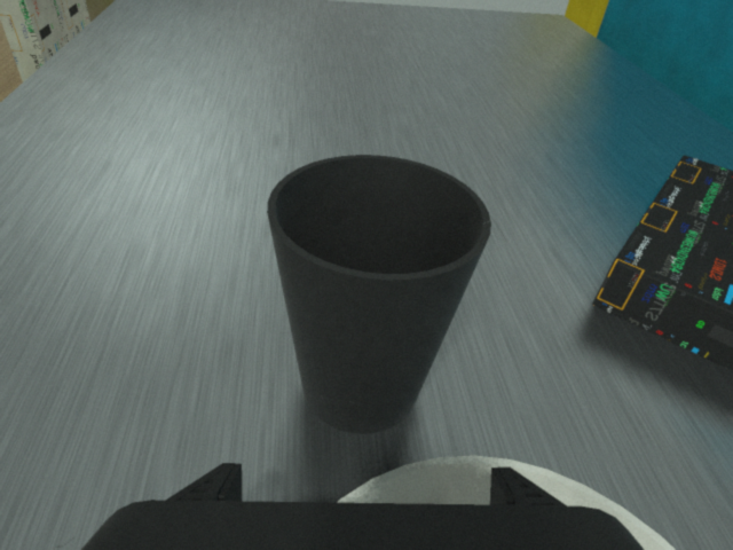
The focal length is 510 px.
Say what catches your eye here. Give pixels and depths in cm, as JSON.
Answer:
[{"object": "cup", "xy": [363, 315], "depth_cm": 18.1}]

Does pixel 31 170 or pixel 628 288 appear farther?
pixel 31 170

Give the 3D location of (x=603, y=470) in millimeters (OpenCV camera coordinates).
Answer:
(112, 92, 242)

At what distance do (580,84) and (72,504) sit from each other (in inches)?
27.24

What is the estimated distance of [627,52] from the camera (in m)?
0.91

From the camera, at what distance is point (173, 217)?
1.218 ft

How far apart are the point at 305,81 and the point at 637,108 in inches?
15.59

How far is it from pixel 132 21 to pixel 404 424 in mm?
726

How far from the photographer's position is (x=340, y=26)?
30.72 inches

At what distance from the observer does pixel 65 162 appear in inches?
16.46

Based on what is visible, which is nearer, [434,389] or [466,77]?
[434,389]

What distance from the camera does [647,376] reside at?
0.950ft

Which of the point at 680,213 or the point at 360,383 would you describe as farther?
the point at 680,213

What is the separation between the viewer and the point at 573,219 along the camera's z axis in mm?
411

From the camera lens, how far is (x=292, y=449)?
238mm

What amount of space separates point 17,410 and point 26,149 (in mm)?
278

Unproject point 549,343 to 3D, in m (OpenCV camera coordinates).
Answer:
(0.108, 0.040, 0.304)

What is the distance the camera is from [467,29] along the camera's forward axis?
827mm
